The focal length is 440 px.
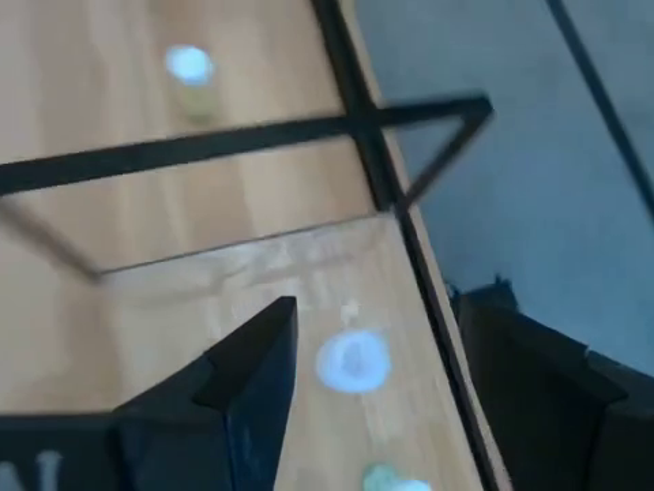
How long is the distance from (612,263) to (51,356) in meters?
1.512

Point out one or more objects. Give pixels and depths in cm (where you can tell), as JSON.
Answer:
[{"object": "greenish cap", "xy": [391, 479]}, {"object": "white-capped bottle", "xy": [191, 68], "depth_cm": 30.3}]

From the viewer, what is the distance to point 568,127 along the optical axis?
1477 mm

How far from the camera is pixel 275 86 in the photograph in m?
0.379

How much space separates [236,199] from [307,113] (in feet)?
0.321

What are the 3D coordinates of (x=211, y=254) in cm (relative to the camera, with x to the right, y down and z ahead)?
(-7.4, 0.6, 28.8)

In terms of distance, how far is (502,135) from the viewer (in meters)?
1.423

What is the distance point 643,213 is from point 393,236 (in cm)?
150.9

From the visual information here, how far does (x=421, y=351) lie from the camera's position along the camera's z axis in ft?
0.950

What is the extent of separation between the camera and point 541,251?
1.333 m

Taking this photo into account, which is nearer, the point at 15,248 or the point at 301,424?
the point at 301,424

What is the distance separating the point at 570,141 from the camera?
1.462 m

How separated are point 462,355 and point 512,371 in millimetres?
235

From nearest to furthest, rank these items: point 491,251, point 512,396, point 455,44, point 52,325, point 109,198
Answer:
point 512,396 < point 52,325 < point 109,198 < point 491,251 < point 455,44

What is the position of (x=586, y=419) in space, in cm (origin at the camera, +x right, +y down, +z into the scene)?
(3.7, 2.5, 6.2)

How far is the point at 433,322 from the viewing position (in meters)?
0.298

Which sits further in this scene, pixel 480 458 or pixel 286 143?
pixel 480 458

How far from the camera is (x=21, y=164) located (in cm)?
15.0
